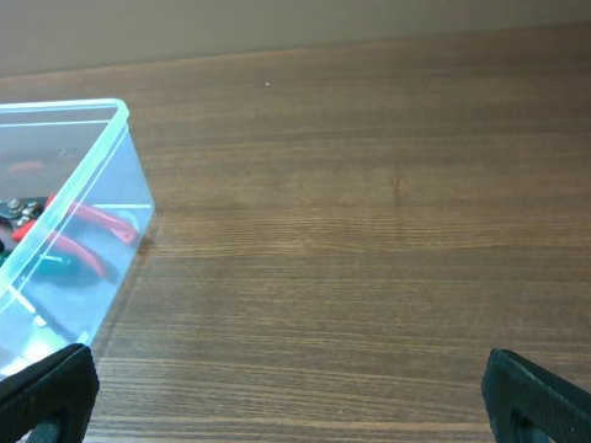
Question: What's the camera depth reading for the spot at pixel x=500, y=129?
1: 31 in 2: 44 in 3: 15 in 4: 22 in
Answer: 3

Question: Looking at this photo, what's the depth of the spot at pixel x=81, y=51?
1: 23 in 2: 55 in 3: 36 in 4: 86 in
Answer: 1

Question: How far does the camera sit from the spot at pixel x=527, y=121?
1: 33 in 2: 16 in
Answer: 2

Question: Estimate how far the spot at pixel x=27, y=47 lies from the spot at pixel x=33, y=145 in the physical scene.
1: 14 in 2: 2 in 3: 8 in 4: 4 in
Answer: 1

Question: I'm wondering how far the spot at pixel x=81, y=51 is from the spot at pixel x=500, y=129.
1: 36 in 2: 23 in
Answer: 2

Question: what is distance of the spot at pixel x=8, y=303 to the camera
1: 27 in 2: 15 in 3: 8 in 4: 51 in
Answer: 3

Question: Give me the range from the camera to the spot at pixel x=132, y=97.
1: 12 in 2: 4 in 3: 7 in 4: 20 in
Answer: 4

